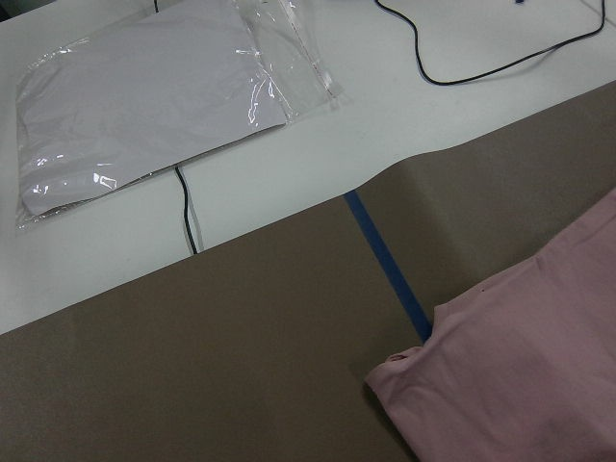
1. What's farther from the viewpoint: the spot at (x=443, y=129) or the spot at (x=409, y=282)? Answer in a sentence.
The spot at (x=443, y=129) is deeper.
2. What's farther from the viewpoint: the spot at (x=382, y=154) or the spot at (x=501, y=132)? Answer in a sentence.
The spot at (x=382, y=154) is deeper.
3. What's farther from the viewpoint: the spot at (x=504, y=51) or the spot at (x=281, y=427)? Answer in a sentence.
The spot at (x=504, y=51) is deeper.
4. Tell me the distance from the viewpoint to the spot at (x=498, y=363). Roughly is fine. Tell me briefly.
27 centimeters or so.
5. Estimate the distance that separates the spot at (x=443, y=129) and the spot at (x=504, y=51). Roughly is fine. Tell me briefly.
Somewhere around 15 centimeters.
